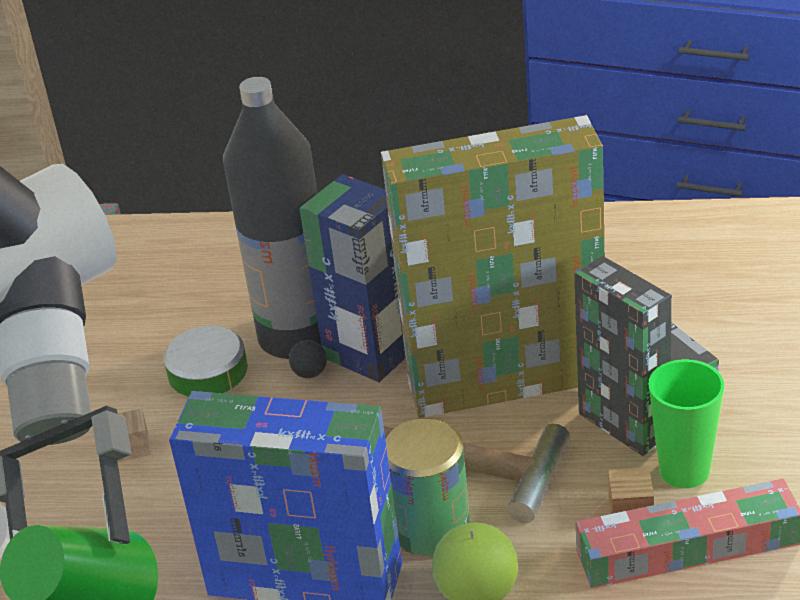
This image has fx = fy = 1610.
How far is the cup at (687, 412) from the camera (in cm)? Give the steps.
True span ≈ 12.1 cm
Edge pixels: (687, 360), (687, 487)
Span in pixels = 487 - 360 = 127 px
Depth = focal length * true span / span in pixels = 1610 * 12.1 / 127 = 153.4 cm
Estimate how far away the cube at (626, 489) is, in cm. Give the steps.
True span ≈ 3.9 cm
Edge pixels: (609, 491), (652, 488)
Span in pixels = sqrt((652 - 609)^2 + (491 - 488)^2) = 43 px
Depth = focal length * true span / span in pixels = 1610 * 3.9 / 43 = 146.0 cm
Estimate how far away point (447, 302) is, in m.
1.532
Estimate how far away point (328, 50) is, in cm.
407.1
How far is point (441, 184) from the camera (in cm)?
144.9
